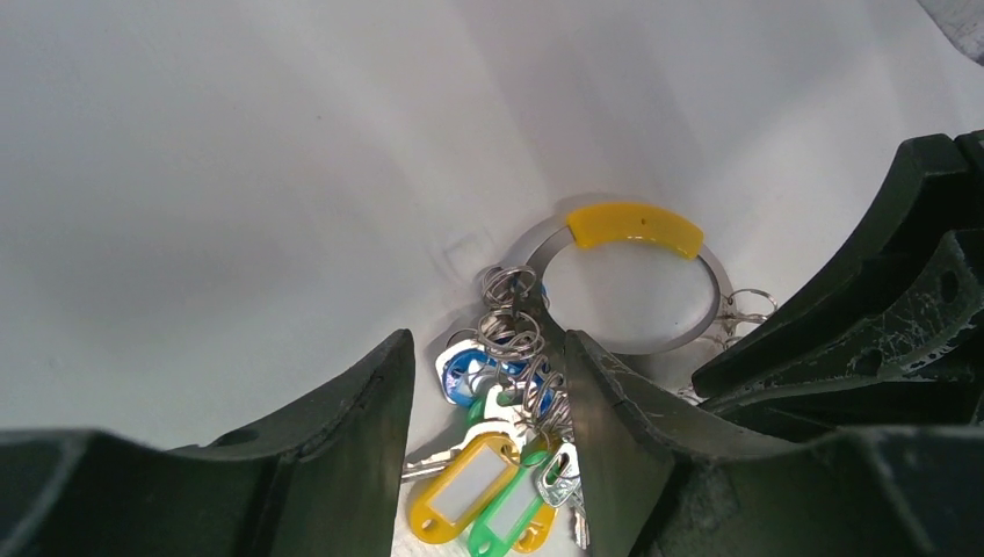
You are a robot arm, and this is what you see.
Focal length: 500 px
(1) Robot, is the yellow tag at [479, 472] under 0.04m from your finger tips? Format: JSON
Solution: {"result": false}
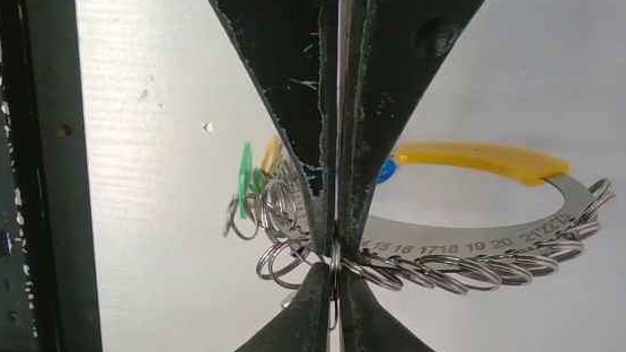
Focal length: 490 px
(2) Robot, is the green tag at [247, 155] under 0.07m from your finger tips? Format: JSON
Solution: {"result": false}
